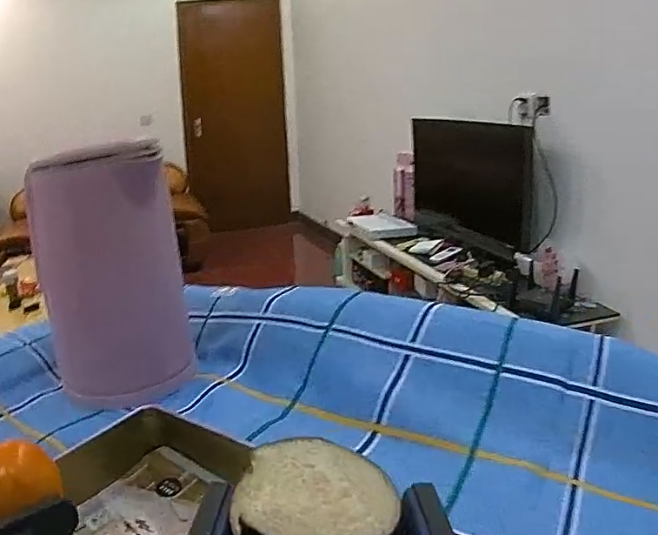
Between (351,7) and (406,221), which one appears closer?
(406,221)

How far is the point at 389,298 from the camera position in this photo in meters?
0.50

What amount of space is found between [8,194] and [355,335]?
170.16 inches

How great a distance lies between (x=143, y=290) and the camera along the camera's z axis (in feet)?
1.43

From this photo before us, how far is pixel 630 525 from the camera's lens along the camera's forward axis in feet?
0.88

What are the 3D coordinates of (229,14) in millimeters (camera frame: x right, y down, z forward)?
(-811, -2189, 4151)

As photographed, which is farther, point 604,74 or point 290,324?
point 604,74

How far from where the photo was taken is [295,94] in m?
4.42

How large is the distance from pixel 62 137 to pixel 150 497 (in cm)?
430.0

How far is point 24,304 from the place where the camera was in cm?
171.5

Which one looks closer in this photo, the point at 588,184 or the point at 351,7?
the point at 588,184

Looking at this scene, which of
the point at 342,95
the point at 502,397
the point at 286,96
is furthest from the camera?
the point at 286,96

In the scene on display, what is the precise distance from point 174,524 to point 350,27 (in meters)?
3.36

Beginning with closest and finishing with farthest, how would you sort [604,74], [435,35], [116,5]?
[604,74], [435,35], [116,5]

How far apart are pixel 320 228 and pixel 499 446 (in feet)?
12.60

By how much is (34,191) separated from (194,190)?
4.13 metres

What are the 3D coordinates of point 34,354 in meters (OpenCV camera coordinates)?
(-0.313, 0.082, 0.501)

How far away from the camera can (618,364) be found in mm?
369

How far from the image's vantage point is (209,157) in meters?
4.38

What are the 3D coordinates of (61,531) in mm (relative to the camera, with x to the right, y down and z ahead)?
(-91, 86, 148)

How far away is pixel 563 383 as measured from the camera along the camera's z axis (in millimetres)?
376

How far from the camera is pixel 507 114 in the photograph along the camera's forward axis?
1941 mm

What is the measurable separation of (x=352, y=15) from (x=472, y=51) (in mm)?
1327
